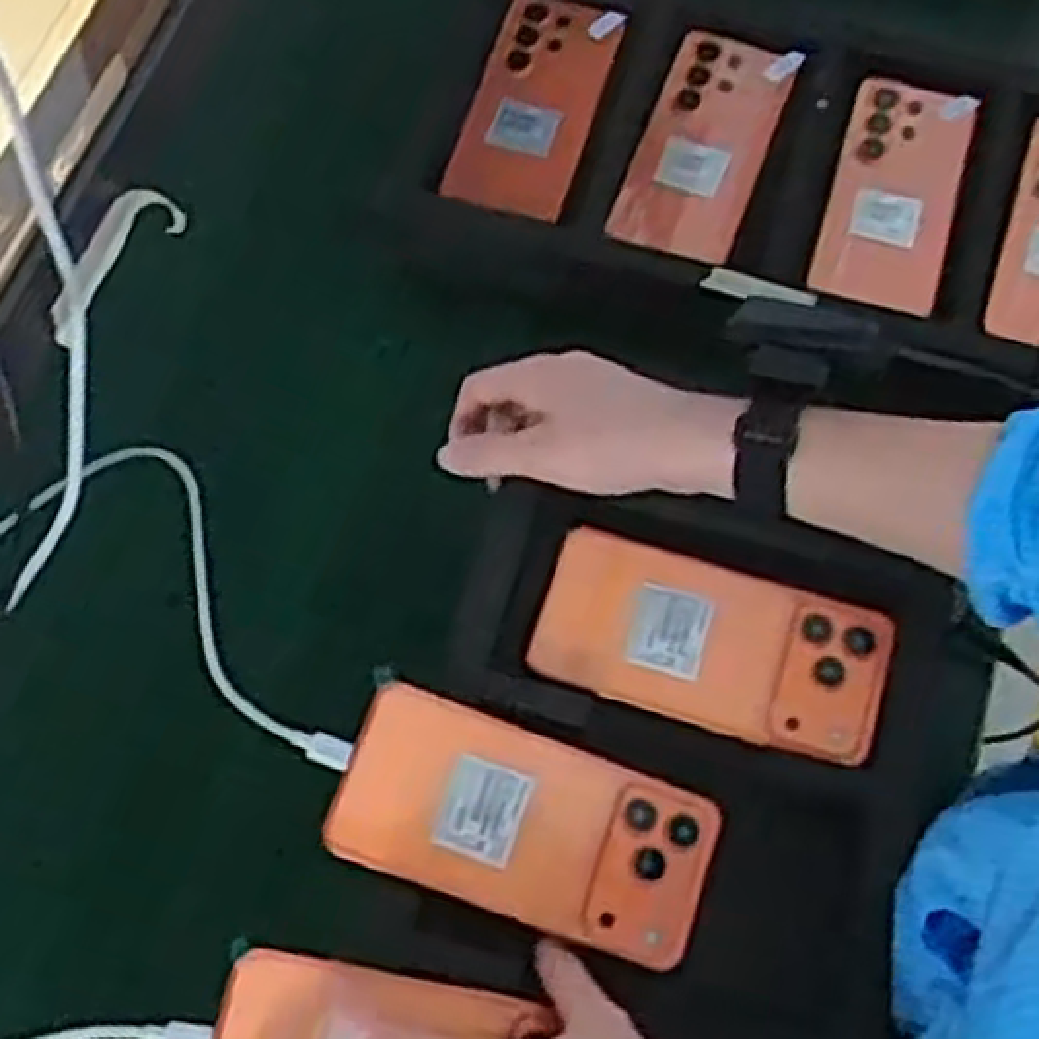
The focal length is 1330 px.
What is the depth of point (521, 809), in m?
0.584
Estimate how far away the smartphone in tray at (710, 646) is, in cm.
62.8
